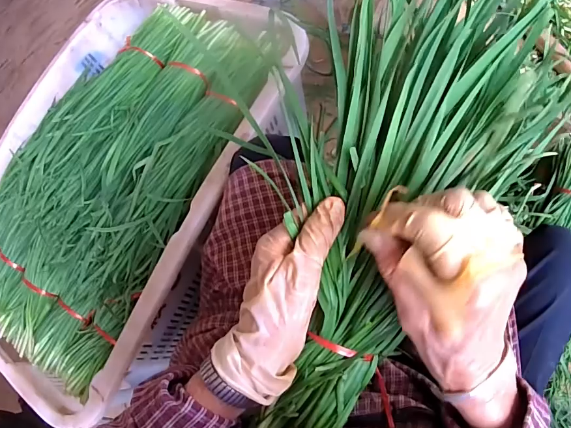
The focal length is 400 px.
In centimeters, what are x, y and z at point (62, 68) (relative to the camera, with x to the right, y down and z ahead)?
(-43.1, -29.2, 65.7)

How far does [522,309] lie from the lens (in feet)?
1.224

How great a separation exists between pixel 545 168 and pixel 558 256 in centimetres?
37.8

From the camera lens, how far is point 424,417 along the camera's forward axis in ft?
1.109

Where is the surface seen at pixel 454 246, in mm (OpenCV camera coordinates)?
(84, 15, 188)

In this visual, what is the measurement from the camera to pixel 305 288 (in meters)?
0.254

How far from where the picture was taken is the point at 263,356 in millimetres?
243

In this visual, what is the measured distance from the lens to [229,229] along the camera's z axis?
43.4 centimetres

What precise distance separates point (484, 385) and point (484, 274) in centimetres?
8.6

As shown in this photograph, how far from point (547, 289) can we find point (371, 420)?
23.5cm

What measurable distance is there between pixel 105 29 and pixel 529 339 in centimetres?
88.5

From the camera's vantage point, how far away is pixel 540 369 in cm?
34.2

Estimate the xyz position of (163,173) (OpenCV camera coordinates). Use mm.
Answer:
(-163, -56, 522)

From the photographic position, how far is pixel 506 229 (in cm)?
20.5

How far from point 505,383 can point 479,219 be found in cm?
11.9

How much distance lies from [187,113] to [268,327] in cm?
41.9

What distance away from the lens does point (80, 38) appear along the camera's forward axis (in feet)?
2.183

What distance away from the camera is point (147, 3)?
656 millimetres
